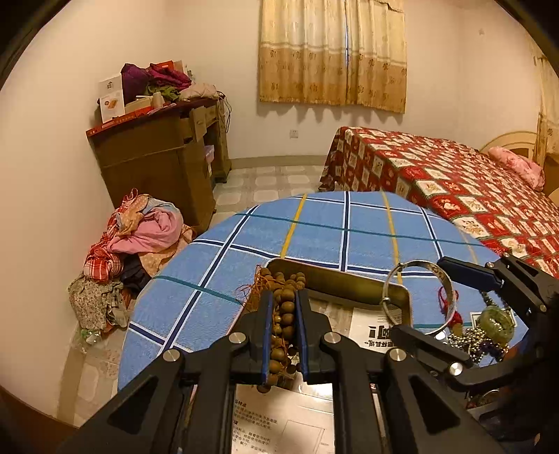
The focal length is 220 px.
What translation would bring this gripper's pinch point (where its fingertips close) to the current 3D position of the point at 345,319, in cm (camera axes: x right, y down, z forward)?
(6.7, 4.8, 7.9)

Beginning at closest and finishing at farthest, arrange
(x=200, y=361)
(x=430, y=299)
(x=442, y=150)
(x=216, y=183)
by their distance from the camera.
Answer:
(x=200, y=361) → (x=430, y=299) → (x=442, y=150) → (x=216, y=183)

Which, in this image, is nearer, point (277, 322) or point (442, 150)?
point (277, 322)

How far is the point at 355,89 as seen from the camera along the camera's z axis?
5.118ft

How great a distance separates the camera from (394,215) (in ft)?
1.128

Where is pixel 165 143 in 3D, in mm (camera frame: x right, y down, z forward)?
(-562, -470, 849)

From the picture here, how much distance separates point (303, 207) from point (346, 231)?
8.7 centimetres

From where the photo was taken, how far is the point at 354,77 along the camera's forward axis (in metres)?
1.488

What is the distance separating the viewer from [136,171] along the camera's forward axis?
91.0 centimetres

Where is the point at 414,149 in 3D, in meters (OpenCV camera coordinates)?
(0.629, -0.434, 0.813)

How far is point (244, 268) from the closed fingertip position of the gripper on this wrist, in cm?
13.8

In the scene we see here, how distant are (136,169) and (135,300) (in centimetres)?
68.6

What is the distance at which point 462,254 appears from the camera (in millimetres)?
261

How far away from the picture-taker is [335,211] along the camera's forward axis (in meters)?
0.357

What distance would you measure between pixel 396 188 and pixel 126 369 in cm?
80.4

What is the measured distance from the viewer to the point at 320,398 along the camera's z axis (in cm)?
14.6

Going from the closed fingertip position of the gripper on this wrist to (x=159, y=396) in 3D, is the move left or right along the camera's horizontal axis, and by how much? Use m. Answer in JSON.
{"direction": "left", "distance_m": 0.037}

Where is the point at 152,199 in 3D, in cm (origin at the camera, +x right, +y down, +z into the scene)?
(-69.7, -22.4, 99.2)

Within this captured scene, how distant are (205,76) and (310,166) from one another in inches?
56.10

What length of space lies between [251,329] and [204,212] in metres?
1.283

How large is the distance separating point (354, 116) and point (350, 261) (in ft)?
6.996

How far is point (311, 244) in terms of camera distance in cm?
29.6

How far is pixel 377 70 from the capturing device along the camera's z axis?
55.97 inches

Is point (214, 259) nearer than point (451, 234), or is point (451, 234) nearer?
point (214, 259)

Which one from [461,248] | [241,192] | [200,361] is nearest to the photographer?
[200,361]

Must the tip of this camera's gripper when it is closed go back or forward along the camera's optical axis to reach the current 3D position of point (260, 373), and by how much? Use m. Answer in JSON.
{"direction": "back", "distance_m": 0.066}
